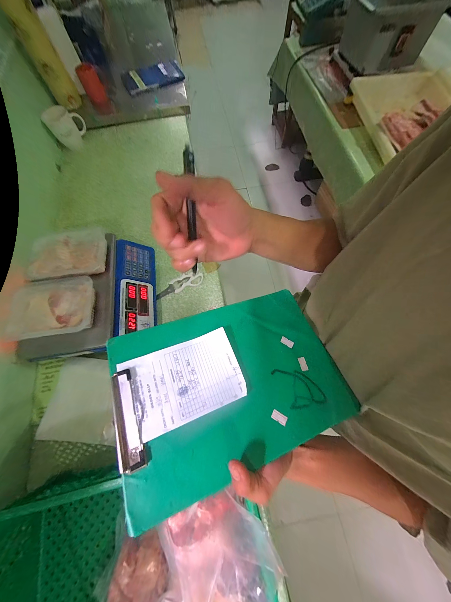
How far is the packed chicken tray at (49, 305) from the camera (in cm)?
46.6
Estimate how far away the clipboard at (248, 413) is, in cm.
29.6
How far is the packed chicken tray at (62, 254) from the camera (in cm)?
52.5
